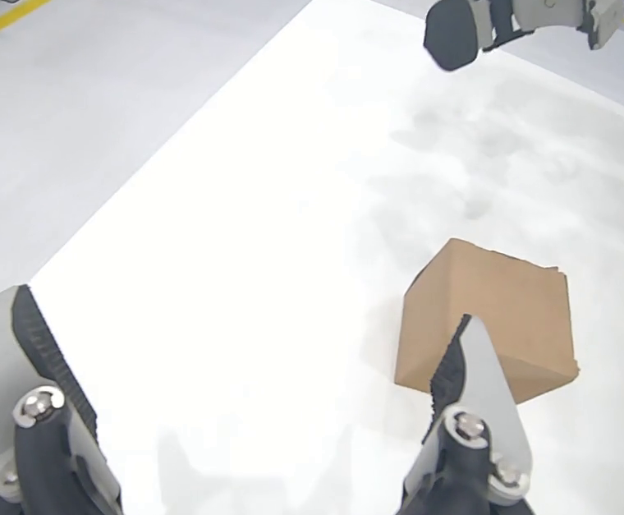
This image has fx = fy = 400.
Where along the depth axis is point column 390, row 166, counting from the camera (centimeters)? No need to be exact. I'd estimate 44 cm.
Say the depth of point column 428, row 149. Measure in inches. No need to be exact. Around 18 in.
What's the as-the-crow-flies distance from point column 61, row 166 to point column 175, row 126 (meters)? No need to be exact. About 0.40 m apart.
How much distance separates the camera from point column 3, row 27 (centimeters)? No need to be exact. Approximately 155 cm.
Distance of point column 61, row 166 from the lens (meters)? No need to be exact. The depth is 1.16 m.
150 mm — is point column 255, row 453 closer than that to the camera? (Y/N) N
